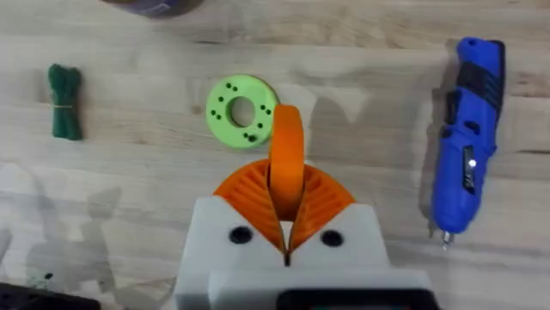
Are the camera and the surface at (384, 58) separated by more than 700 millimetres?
No

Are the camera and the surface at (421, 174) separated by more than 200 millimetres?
Yes

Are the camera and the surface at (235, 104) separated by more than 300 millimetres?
Yes

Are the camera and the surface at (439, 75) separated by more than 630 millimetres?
No

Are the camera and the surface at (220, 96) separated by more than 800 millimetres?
No

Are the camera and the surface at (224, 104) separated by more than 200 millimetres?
Yes

